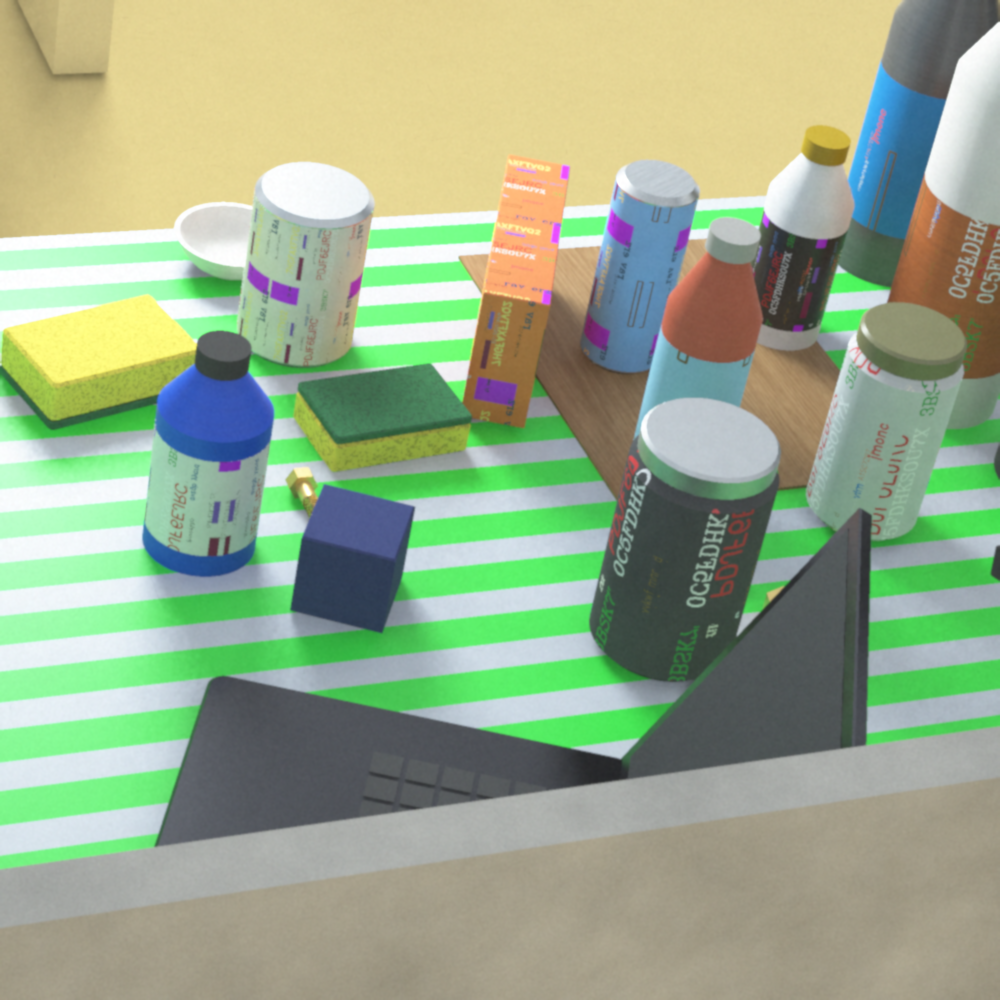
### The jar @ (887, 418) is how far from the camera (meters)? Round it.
1.6 m

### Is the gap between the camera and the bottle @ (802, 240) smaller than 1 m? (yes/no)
no

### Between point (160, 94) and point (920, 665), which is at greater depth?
point (160, 94)

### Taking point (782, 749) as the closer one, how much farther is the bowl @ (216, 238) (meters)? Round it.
0.5 m

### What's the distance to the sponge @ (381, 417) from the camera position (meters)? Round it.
1.7 m

